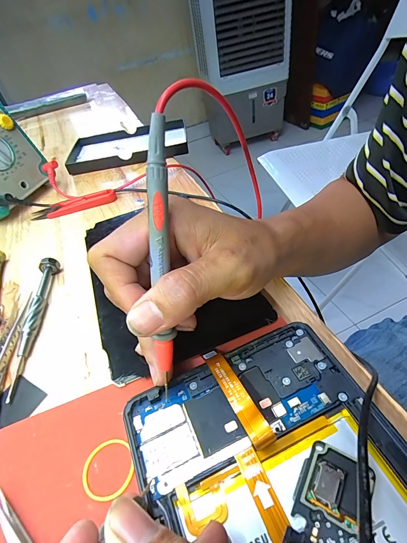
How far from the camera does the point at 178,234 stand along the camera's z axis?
156 mm

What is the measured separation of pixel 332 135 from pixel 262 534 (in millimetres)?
1175

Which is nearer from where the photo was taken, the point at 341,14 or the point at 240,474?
the point at 240,474

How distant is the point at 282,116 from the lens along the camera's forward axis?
2119mm

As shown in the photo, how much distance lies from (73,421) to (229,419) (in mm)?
94

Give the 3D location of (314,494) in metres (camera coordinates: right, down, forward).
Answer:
(0.049, 0.098, 0.133)

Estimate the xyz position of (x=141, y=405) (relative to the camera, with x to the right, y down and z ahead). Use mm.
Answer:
(-36, 78, 176)

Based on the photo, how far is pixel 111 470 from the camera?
0.16 metres

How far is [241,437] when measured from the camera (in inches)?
6.15

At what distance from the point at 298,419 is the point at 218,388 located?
0.150 feet

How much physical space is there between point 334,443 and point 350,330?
986mm

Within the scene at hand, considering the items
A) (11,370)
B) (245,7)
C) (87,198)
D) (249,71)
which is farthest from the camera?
(249,71)

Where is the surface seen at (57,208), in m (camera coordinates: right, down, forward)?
(-0.176, -0.077, 0.365)

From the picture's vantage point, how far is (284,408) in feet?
0.54

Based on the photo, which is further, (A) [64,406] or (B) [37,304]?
(B) [37,304]

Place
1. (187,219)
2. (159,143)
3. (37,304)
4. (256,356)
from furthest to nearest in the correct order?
(37,304) > (256,356) > (187,219) > (159,143)

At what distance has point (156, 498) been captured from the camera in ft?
0.47

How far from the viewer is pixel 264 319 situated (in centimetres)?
20.7

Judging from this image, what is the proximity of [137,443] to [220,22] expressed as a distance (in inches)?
78.30

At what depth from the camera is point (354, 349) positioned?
1.132 ft

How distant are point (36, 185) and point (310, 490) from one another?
42.4cm

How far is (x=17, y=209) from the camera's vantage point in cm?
37.3
